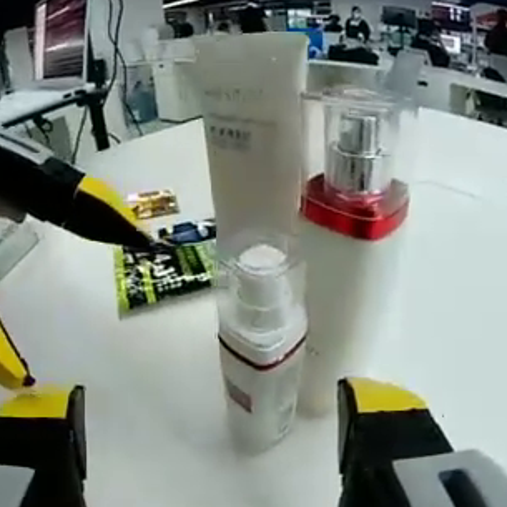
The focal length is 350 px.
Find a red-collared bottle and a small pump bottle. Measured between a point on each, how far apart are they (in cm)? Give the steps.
Red-collared bottle: at (349, 265), depth ≈ 12.3 cm
Small pump bottle: at (261, 348), depth ≈ 11.6 cm
Difference in the image plane ≈ 4.4 cm
Depth difference = 12.3 - 11.6 = 0.7 cm
Straight-line distance = sqrt(difference in the image plane^2 + depth difference^2) = sqrt(4.4^2 + 0.7^2) = 4.5 cm
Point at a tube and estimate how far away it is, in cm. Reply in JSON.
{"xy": [253, 140], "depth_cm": 14.9}
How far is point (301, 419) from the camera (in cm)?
17.6
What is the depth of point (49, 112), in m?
0.59
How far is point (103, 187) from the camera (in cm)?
18.5
